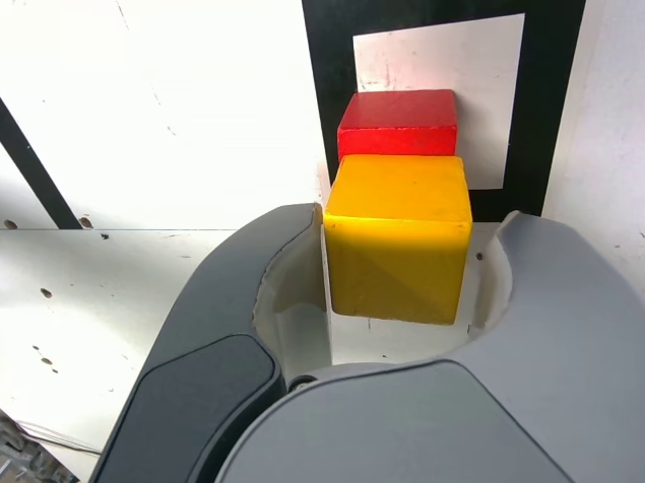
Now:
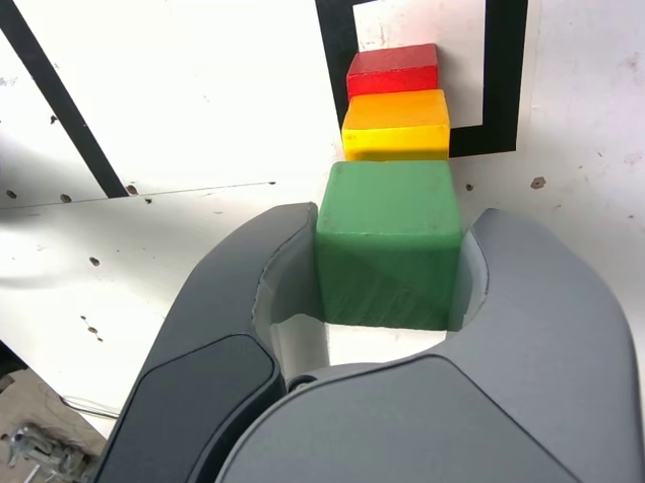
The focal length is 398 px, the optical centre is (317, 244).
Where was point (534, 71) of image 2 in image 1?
[573, 133]
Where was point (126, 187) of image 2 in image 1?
[79, 219]
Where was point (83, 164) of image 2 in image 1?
[29, 190]
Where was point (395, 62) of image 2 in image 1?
[402, 114]
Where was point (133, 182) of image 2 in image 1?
[87, 214]
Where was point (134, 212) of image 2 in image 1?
[89, 246]
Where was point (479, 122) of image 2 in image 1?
[500, 185]
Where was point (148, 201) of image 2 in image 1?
[105, 236]
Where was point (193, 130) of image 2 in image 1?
[155, 164]
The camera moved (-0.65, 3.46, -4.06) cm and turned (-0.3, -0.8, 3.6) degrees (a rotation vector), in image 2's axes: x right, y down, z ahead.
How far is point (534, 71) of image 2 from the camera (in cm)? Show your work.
Same point in image 1: (573, 133)
Lens distortion: small
Corrected for the turn = (573, 133) rotated by (0.3, 0.8, -3.6) degrees = (574, 114)
Disparity in y = 114 - 71 = 43 px
Pixels from centre = 114 - 244 = -130 px
Depth = (focal length · move down - pixels from centre · move ahead) / disparity = (398 · 3.46 - (-130) · (-4.06)) / 43 = (1377.08 - 527.8) / 43 = 849.28 / 43 = 19.8 cm
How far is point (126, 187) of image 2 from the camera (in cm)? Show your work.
Same point in image 1: (79, 219)
Lens distortion: small
Corrected for the turn = (79, 219) rotated by (0.3, 0.8, -3.6) degrees = (85, 232)
Disparity in y = 232 - 187 = 45 px
Pixels from centre = 232 - 244 = -12 px
Depth = (focal length · move down - pixels from centre · move ahead) / disparity = (398 · 3.46 - (-12) · (-4.06)) / 45 = (1377.08 - 48.72) / 45 = 1328.36 / 45 = 29.5 cm
